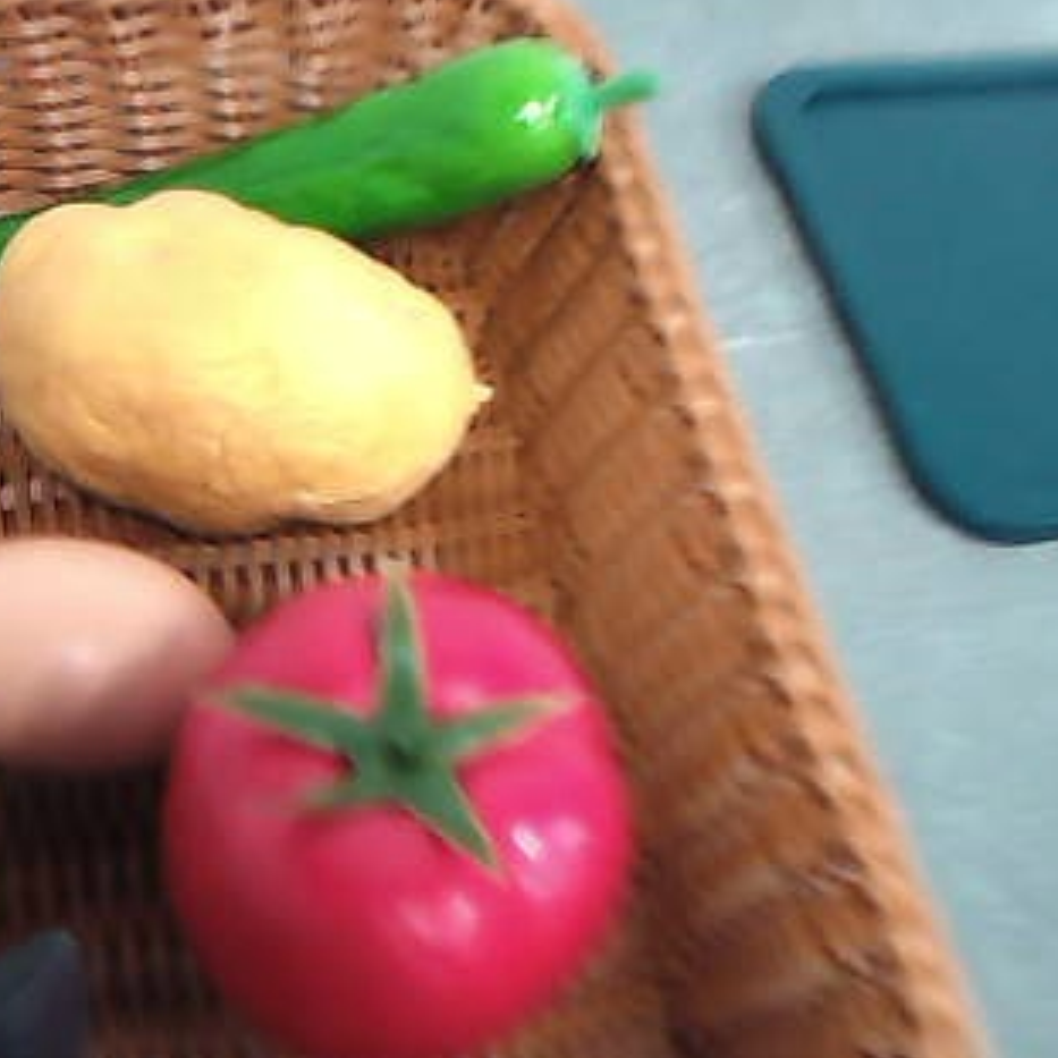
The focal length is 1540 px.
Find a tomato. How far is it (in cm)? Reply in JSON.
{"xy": [396, 828], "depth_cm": 23.5}
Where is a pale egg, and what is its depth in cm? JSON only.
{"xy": [56, 648], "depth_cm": 27.4}
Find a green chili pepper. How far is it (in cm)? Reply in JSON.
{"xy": [301, 168], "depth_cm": 33.8}
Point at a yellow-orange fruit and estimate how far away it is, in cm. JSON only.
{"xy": [222, 355], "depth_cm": 28.8}
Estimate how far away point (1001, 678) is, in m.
0.367
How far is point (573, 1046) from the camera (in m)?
0.293
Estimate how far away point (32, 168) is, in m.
0.356
